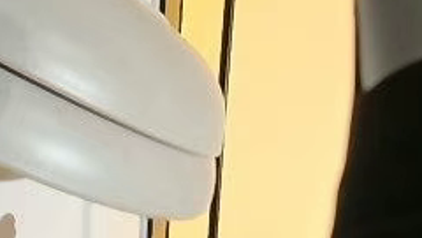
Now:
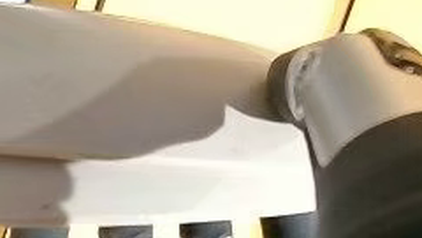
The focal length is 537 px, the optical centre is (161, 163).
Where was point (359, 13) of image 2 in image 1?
out of view
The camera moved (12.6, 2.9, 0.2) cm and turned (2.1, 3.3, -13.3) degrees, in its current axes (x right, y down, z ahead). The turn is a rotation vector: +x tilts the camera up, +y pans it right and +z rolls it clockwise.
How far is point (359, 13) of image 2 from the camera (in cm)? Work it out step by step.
Same point in image 1: out of view, so can't triangulate
Depth ≈ 53.1 cm
